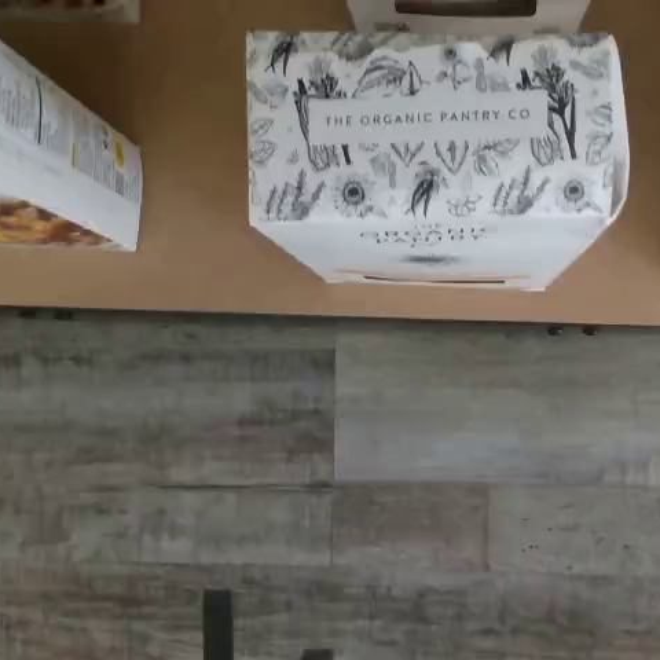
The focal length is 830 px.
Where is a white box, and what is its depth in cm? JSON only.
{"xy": [432, 145], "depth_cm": 26.4}
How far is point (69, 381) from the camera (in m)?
0.54
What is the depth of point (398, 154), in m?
0.27
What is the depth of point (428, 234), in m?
0.29
